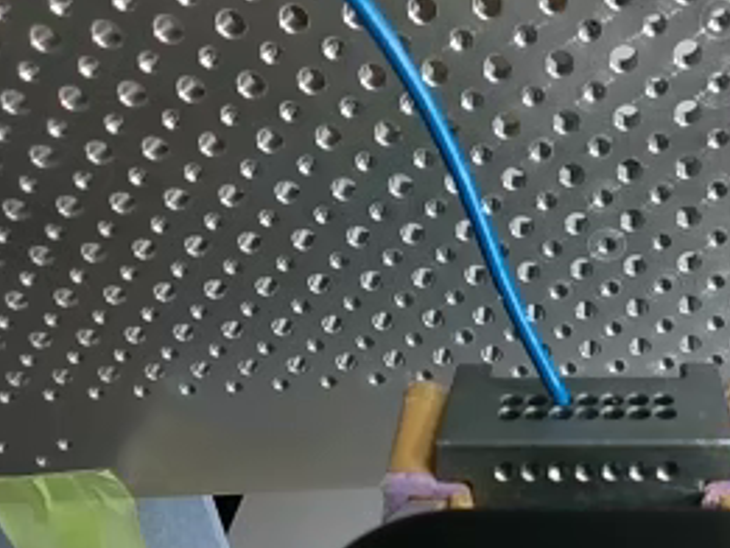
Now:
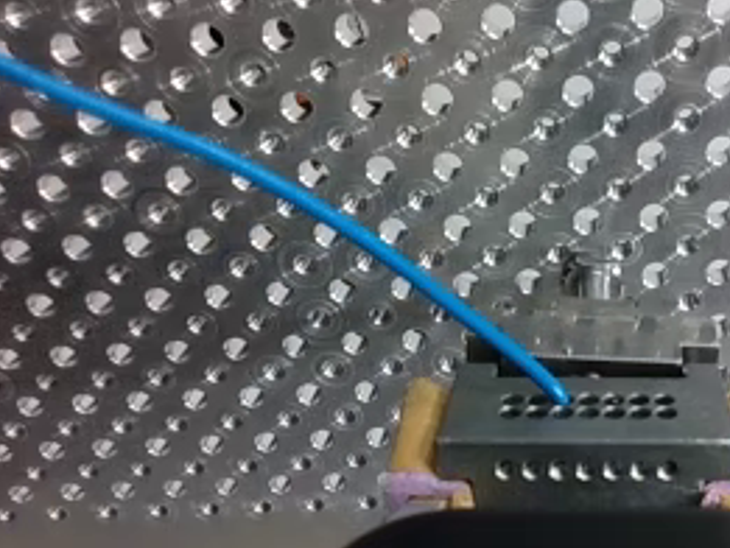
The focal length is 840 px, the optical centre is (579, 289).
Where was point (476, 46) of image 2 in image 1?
out of view
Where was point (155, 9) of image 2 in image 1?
out of view
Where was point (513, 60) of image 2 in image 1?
out of view
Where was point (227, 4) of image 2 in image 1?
out of view
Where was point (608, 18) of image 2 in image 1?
out of view
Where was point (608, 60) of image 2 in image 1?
out of view
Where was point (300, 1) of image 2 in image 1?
out of view
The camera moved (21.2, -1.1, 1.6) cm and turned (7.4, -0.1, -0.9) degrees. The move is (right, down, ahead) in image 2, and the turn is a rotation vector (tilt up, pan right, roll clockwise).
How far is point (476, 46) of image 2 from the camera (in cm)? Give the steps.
Same point in image 1: out of view, so can't triangulate
Estimated depth ≈ 22.6 cm
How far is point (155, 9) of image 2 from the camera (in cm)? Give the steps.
Same point in image 1: out of view, so can't triangulate
Estimated depth ≈ 22.4 cm
